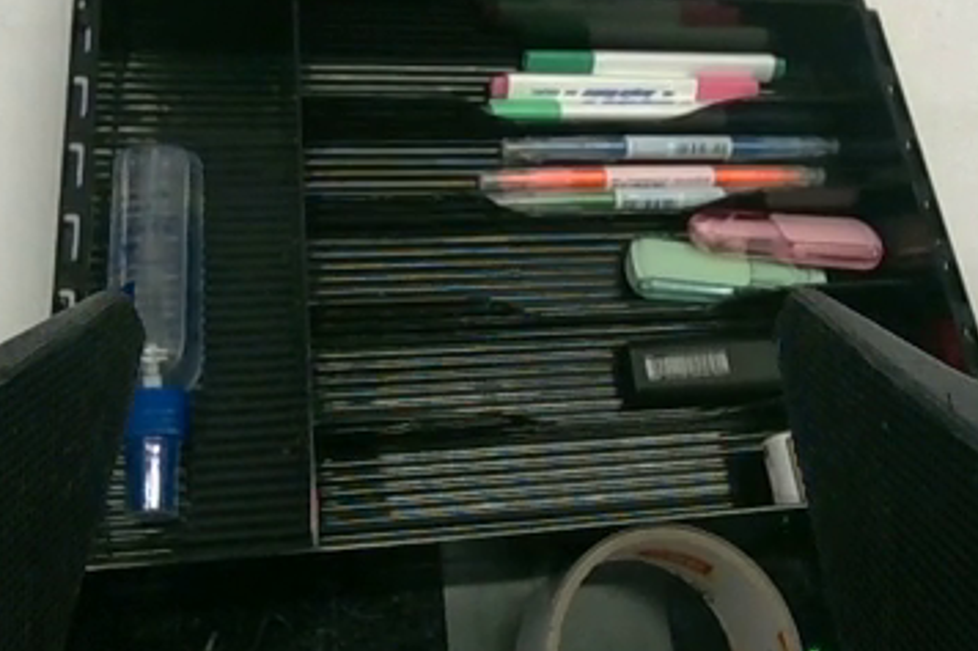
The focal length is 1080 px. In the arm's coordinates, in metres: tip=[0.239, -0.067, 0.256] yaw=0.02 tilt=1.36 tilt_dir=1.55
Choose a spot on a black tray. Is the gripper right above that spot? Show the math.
Black tray: pixel (416, 440)
Spot straight below the gripper: (336, 619)
Gap right in the picture ≈ 0.024 m
Gap up in the picture ≈ 0.061 m
Picture right, in the arm's axes = (cos(yaw), sin(yaw)) = (cos(0.02), sin(0.02)) = (1.000, 0.020)
Picture up, in the arm's axes = (-sin(yaw), cos(yaw)) = (-0.020, 1.000)
Move = gap right × picture right + gap up × picture up = 0.024 × (1.000, 0.020) + 0.061 × (-0.020, 1.000) = (0.023, 0.061) m
Target = tip + move = (0.239, -0.067) + (0.023, 0.061) = (0.262, -0.006) m
Distance to move = √(0.023² + 0.061²) = 0.065 m
Lined up (within 0.02 m)? 0.065 ≥ 0.02, so no
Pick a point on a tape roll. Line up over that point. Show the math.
Tape roll: pixel (734, 586)
Spot straight below the gripper: (336, 619)
Gap right in the picture ≈ 0.131 m
Gap up in the picture ≈ 0.009 m
Picture right, in the arm's axes = (cos(yaw), sin(yaw)) = (cos(0.02), sin(0.02)) = (1.000, 0.020)
Picture up, in the arm's axes = (-sin(yaw), cos(yaw)) = (-0.020, 1.000)
Move = gap right × picture right + gap up × picture up = 0.131 × (1.000, 0.020) + 0.009 × (-0.020, 1.000) = (0.131, 0.012) m
Target = tip + move = (0.239, -0.067) + (0.131, 0.012) = (0.370, -0.055) m
Distance to move = √(0.131² + 0.012²) = 0.132 m
Lined up already (within 0.02 m)? 0.132 ≥ 0.02, so no
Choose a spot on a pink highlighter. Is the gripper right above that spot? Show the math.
Pink highlighter: pixel (789, 237)
Spot straight below the gripper: (336, 619)
Gap right in the picture ≈ 0.171 m
Gap up in the picture ≈ 0.146 m
Picture right, in the arm's axes = (cos(yaw), sin(yaw)) = (cos(0.02), sin(0.02)) = (1.000, 0.020)
Picture up, in the arm's axes = (-sin(yaw), cos(yaw)) = (-0.020, 1.000)
Move = gap right × picture right + gap up × picture up = 0.171 × (1.000, 0.020) + 0.146 × (-0.020, 1.000) = (0.168, 0.149) m
Target = tip + move = (0.239, -0.067) + (0.168, 0.149) = (0.407, 0.082) m
Distance to move = √(0.168² + 0.149²) = 0.225 m
Lined up (within 0.02 m)? 0.225 ≥ 0.02, so no
